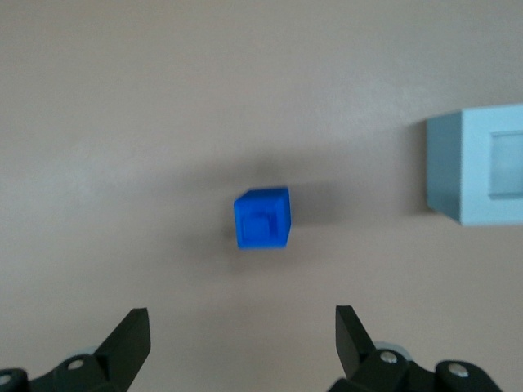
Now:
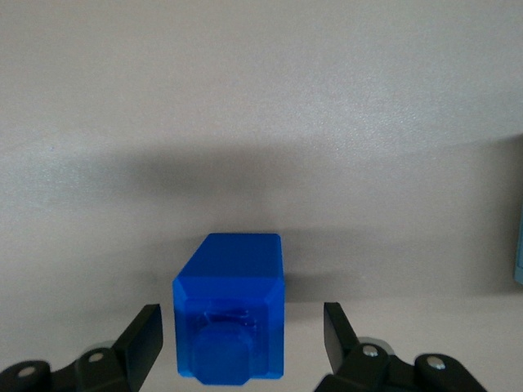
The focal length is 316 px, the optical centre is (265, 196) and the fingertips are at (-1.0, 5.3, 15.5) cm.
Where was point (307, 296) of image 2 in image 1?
[305, 222]
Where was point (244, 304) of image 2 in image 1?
[265, 209]
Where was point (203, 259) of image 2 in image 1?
[246, 197]
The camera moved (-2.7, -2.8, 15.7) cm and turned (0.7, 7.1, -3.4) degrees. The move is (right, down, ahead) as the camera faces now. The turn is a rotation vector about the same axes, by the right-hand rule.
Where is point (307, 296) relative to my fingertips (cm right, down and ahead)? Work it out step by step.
Same point in image 1: (305, 222)
Lens distortion: small
Without the rotation = (305, 222) rotated by (-0.7, -7.1, 3.4) degrees = (264, 227)
Disparity in y = 227 - 296 = -69 px
Pixels from centre = 227 - 196 = 31 px
Depth = (focal length * move down - pixels from centre * move ahead) / disparity = (316 * (-2.8) - 31 * 15.7) / (-69) = (-884.8 - 486.7) / (-69) = -1371.5 / (-69) = 19.9 cm
Right of the camera = (x - centre x) * depth / focal length = (307 - 265) * 19.9 / 316 = 2.6 cm
Down from the camera = (y - centre y) * depth / focal length = (296 - 196) * 19.9 / 316 = 6.3 cm
Offset = (right, down, depth) - fingertips = (2.6, 6.3, 19.9) - (-1.0, 5.3, 15.5) = (3.6, 1.0, 4.4) cm
Would the fingertips close on that exact spot? no
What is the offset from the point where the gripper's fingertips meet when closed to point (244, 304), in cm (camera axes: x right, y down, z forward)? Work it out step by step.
Same point in image 1: (265, 209)
Lens distortion: small
Without the rotation = (265, 209) rotated by (-0.7, -7.1, 3.4) degrees = (225, 212)
Disparity in y = 212 - 304 = -92 px
Pixels from centre = 212 - 196 = 16 px
Depth = (focal length * move down - pixels from centre * move ahead) / disparity = (316 * (-2.8) - 16 * 15.7) / (-92) = (-884.8 - 251.2) / (-92) = -1136 / (-92) = 12.3 cm
Right of the camera = (x - centre x) * depth / focal length = (244 - 265) * 12.3 / 316 = -0.8 cm
Down from the camera = (y - centre y) * depth / focal length = (304 - 196) * 12.3 / 316 = 4.2 cm
Offset = (right, down, depth) - fingertips = (-0.8, 4.2, 12.3) - (-1.0, 5.3, 15.5) = (0.2, -1.1, -3.2) cm
Would the fingertips close on that exact spot? maybe
